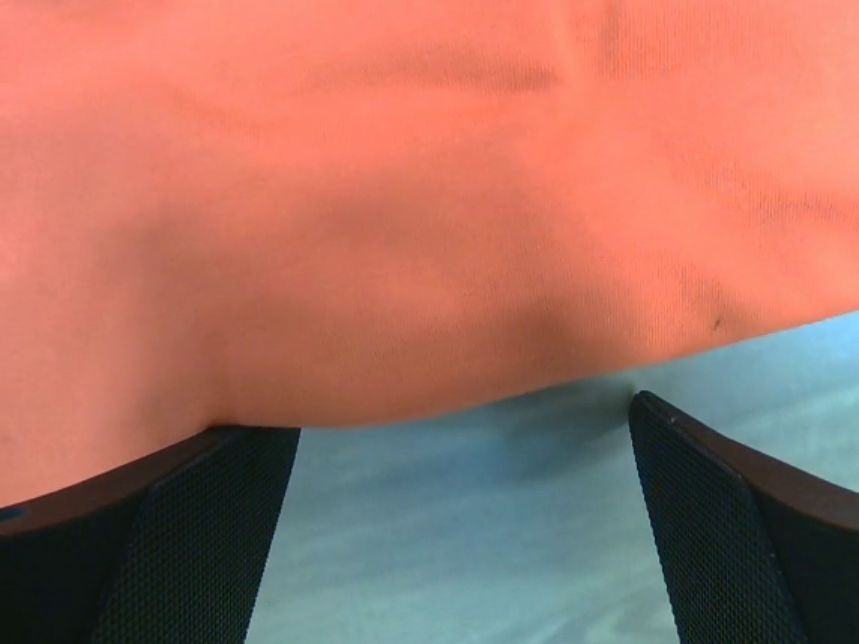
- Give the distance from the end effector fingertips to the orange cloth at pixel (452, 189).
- 5.1 cm
